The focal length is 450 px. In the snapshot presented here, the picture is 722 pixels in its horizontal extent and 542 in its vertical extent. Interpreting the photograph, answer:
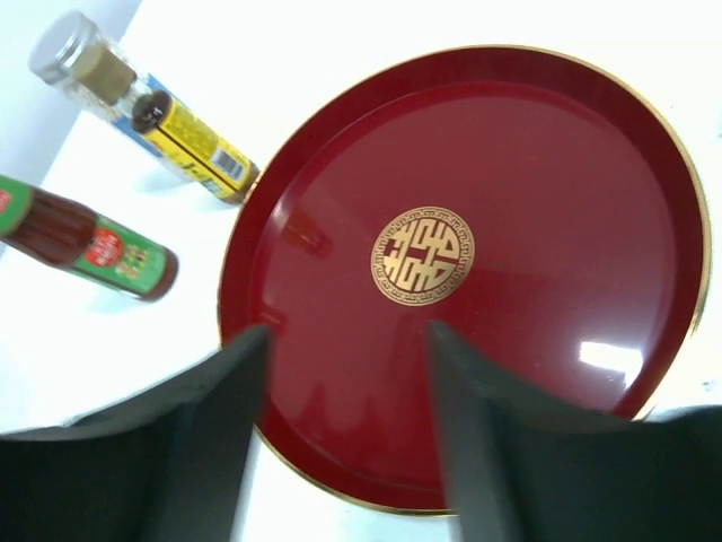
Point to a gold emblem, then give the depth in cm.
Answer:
[421, 256], 29.2 cm

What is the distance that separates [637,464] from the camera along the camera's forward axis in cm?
3.7

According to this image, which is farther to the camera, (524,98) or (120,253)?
(120,253)

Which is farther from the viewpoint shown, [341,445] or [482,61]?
[482,61]

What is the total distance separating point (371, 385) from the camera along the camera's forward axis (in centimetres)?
27.5

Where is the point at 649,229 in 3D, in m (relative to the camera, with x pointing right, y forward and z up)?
(0.154, 0.236, 0.024)

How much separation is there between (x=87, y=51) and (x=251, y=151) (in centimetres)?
15.5

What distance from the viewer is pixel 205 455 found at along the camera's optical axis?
0.281ft

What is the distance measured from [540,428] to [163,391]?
7.1 cm

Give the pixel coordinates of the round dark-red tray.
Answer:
(542,159)

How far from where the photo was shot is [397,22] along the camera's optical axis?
39.3cm

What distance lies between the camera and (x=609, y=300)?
0.763ft

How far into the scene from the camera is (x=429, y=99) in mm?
338

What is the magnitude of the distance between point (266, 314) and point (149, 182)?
0.811 feet

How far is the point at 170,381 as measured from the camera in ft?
0.314

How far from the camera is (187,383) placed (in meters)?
0.093

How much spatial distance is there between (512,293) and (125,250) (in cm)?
29.6

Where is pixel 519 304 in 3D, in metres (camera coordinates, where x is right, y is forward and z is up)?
(0.089, 0.253, -0.017)

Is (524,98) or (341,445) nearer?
(341,445)
